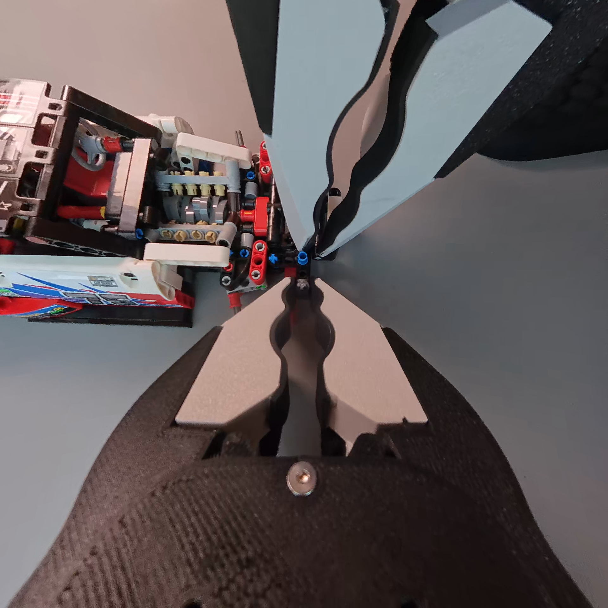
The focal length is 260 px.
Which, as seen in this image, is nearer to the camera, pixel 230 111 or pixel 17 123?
pixel 17 123

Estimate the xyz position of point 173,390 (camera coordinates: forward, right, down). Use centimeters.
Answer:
(7.2, -3.7, 2.4)

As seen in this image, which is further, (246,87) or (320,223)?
(246,87)

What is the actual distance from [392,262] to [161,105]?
0.678 feet

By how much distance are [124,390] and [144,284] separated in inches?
2.94

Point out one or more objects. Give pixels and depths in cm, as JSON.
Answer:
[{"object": "black beam", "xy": [302, 270], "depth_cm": 14.3}, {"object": "lego car", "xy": [131, 204], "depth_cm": 12.0}, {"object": "white side panel", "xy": [98, 280], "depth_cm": 12.1}, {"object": "grey table", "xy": [493, 296], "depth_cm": 16.0}]

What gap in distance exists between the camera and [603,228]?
0.17 metres

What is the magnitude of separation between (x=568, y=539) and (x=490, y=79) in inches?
8.37

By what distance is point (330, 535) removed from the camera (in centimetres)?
4.3

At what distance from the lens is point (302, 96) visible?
7.1 centimetres

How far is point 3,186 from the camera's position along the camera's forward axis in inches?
4.08

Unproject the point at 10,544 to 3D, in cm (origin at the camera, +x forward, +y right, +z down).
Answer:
(13.7, -15.7, 12.9)

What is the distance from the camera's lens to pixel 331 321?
9.9 cm

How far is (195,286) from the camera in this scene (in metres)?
0.16

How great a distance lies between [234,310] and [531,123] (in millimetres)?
221

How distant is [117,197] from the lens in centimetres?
12.0

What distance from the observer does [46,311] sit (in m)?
0.15
